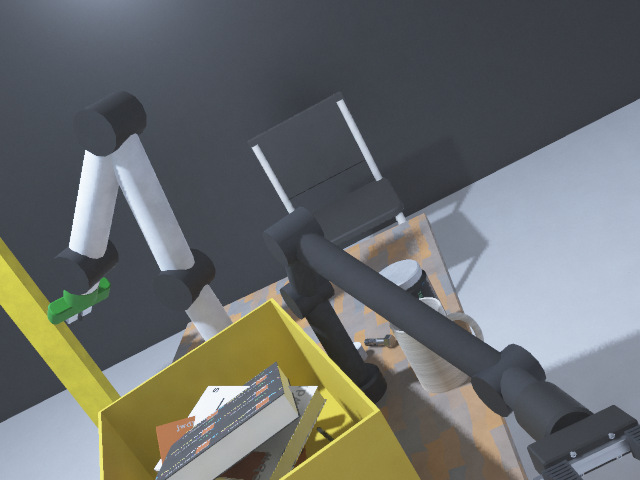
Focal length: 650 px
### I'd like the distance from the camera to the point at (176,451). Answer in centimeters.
75 centimeters.

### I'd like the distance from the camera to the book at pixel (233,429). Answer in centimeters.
65 centimeters.

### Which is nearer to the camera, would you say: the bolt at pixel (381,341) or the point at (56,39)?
The bolt at pixel (381,341).

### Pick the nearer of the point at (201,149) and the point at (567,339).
The point at (567,339).

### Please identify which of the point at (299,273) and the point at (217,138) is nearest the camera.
The point at (299,273).

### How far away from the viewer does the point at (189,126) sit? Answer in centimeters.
322 centimeters.

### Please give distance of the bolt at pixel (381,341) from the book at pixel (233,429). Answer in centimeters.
44 centimeters.

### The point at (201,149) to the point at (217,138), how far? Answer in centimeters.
10 centimeters.

